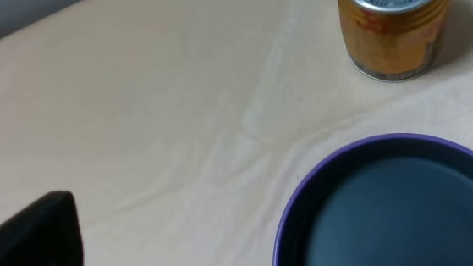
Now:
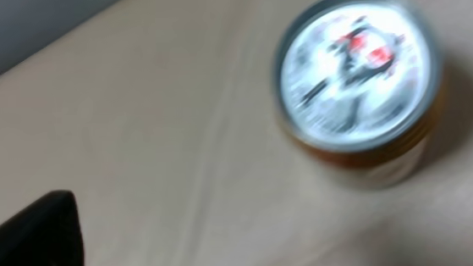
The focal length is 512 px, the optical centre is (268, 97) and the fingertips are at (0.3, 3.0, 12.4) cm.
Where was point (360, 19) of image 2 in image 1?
out of view
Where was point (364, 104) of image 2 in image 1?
out of view
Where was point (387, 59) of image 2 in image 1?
out of view
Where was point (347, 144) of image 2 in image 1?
[386, 10]
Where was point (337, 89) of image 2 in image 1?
out of view
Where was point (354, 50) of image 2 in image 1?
out of view
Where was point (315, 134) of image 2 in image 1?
[366, 3]
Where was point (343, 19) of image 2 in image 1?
out of view
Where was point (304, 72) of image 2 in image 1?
out of view
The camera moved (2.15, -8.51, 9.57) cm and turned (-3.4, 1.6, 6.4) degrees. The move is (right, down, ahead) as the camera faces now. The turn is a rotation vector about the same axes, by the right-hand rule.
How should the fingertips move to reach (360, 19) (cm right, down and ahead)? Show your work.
In image 1: out of view, so can't triangulate
Depth ≈ 19.3 cm
Right of the camera = (x − centre x) × depth / focal length = (360 − 268) × 19.3 / 512 = 3.5 cm
Down from the camera = (y − centre y) × depth / focal length = (19 − 97) × 19.3 / 512 = -2.9 cm
Offset = (right, down, depth) − fingertips = (3.5, -2.9, 19.3) − (0.3, 3.0, 12.4) = (3.2, -5.9, 6.9) cm
Between the fingers? no
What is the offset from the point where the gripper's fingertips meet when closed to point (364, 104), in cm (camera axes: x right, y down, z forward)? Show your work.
In image 1: out of view, so can't triangulate
Depth ≈ 18.3 cm
Right of the camera = (x − centre x) × depth / focal length = (364 − 268) × 18.3 / 512 = 3.4 cm
Down from the camera = (y − centre y) × depth / focal length = (104 − 97) × 18.3 / 512 = 0.3 cm
Offset = (right, down, depth) − fingertips = (3.4, 0.3, 18.3) − (0.3, 3.0, 12.4) = (3.1, -2.7, 5.9) cm
Between the fingers? no
